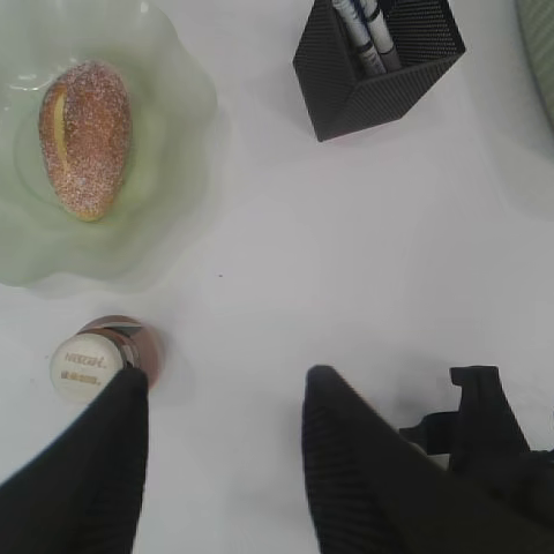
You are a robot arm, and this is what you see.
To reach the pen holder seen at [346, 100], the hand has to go right.
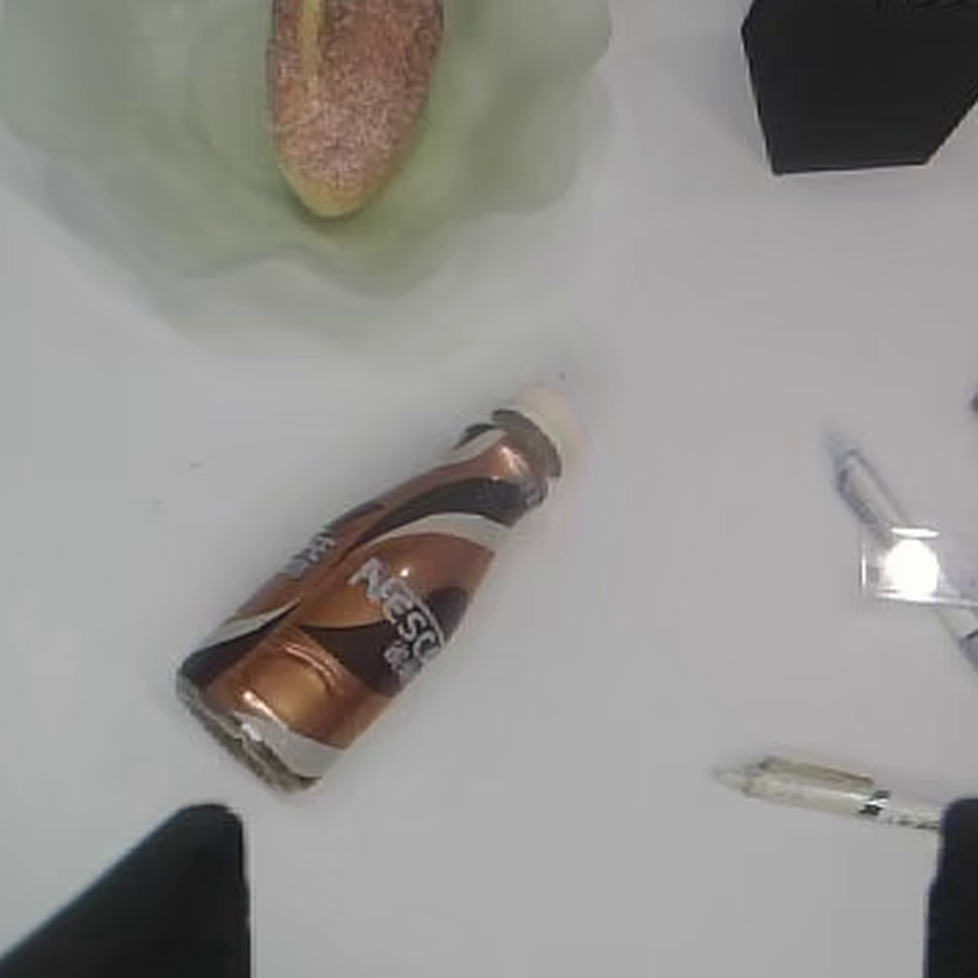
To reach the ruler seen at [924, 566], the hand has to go right.
